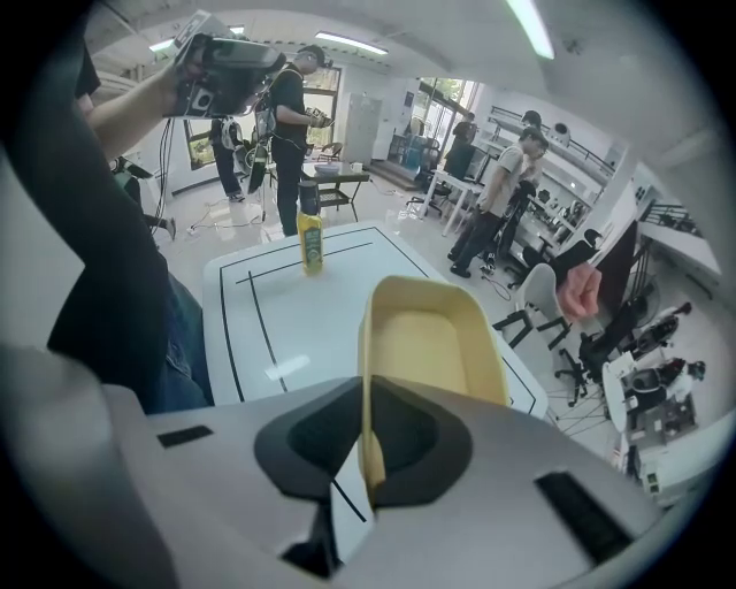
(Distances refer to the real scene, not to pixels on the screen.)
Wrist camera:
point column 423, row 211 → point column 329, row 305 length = 265.8cm
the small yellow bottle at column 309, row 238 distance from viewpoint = 34.5cm
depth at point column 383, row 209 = 260.9cm
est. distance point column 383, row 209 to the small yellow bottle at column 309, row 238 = 258.1cm
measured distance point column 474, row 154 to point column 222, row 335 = 293.2cm
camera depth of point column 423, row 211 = 249.5cm
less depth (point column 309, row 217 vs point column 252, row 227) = point column 309, row 217
